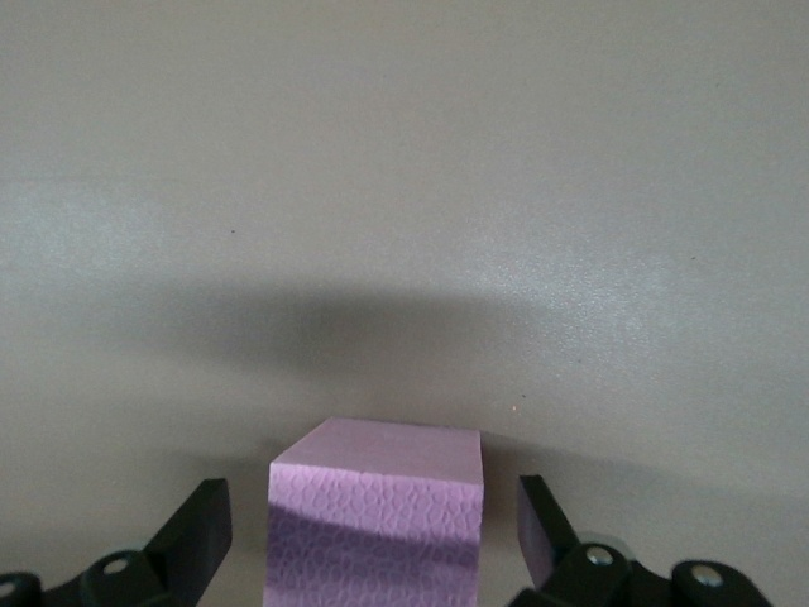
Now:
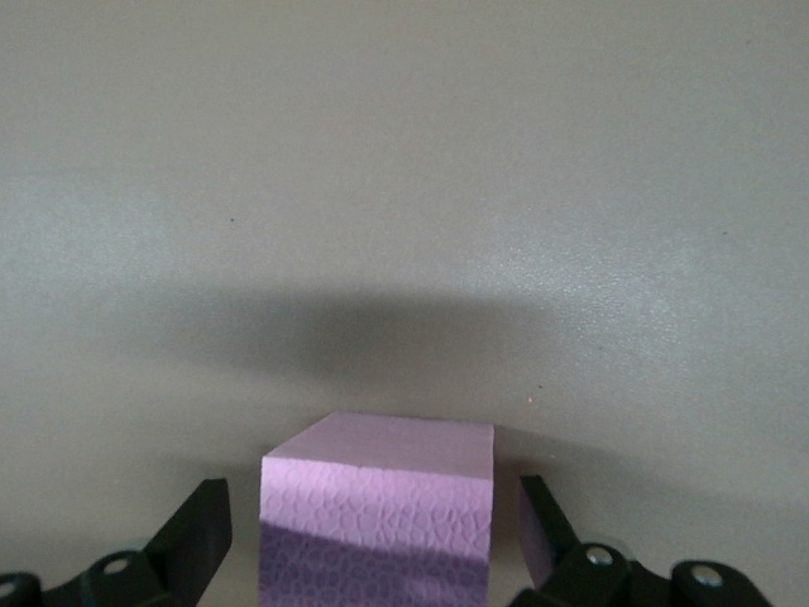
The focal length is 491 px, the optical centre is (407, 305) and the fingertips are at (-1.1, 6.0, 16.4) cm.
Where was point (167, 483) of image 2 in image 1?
[167, 482]
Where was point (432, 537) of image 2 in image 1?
[427, 537]
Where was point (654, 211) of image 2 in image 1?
[631, 236]
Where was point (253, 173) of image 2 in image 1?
[254, 186]
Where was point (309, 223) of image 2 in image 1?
[307, 235]
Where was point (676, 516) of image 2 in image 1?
[645, 515]
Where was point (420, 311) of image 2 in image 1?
[412, 321]
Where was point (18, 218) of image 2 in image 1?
[17, 222]
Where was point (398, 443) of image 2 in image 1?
[394, 449]
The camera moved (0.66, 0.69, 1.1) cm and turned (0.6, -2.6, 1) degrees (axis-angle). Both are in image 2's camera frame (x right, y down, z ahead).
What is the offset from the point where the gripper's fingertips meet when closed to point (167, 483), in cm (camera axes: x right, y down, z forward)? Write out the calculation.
Match in image 1: (167, 482)
Lens distortion: small
With the camera's turn undone = (167, 482) rotated by (-0.6, 2.6, -1) degrees = (196, 488)
Disparity in x = 196 - 167 = 29 px
Pixels from centre = 196 - 407 = -211 px
Depth = (focal length * move right - pixels from centre * move ahead) / disparity = (491 * 0.66 - (-211) * 1.1) / 29 = (324.06 - (-232.1)) / 29 = 556.16 / 29 = 19.2 cm
Right of the camera ≈ -9.5 cm
Down from the camera ≈ 7.1 cm
From the fingertips = (right, down, depth) - fingertips = (-9.5, 7.1, 19.2) - (-1.1, 6.0, 16.4) = (-8.4, 1.1, 2.8) cm
Would the fingertips close on that exact spot? no
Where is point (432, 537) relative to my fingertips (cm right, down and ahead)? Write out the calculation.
Match in image 1: (427, 537)
Lens distortion: small
With the camera's turn undone = (427, 537) rotated by (-0.6, 2.6, -1) degrees = (454, 543)
Disparity in x = 454 - 432 = 22 px
Pixels from centre = 454 - 407 = 47 px
Depth = (focal length * move right - pixels from centre * move ahead) / disparity = (491 * 0.66 - 47 * 1.1) / 22 = (324.06 - 51.7) / 22 = 272.36 / 22 = 12.4 cm
Right of the camera = (x - centre x) * depth / focal length = (432 - 407) * 12.4 / 491 = 0.6 cm
Down from the camera = (y - centre y) * depth / focal length = (537 - 305) * 12.4 / 491 = 5.9 cm
From the fingertips = (right, down, depth) - fingertips = (0.6, 5.9, 12.4) - (-1.1, 6.0, 16.4) = (1.7, -0.1, -4.0) cm
Would the fingertips close on that exact spot? maybe
